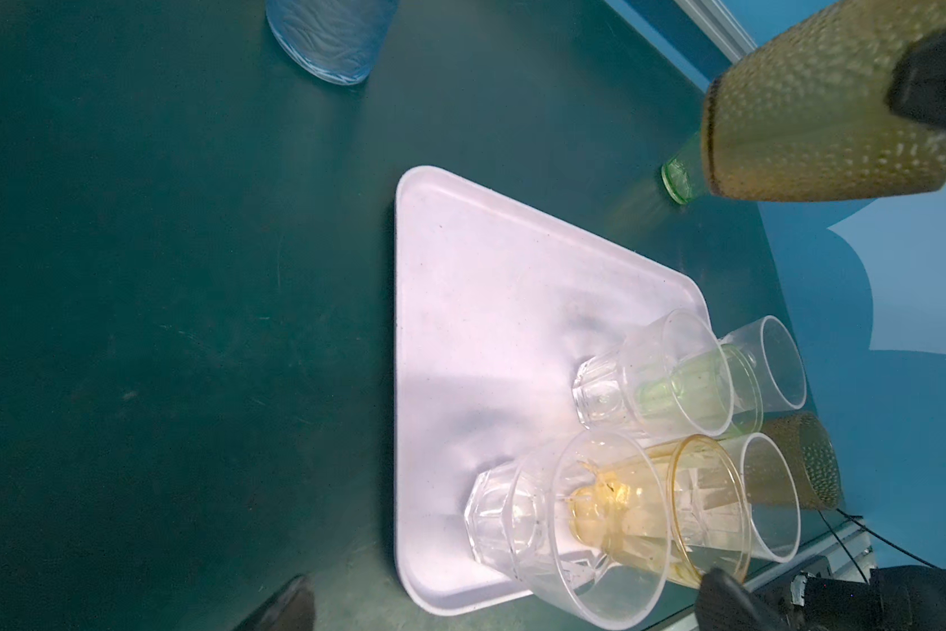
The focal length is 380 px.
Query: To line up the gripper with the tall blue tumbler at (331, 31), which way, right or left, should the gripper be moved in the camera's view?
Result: Left
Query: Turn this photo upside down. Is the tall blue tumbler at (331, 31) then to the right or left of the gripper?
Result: Right
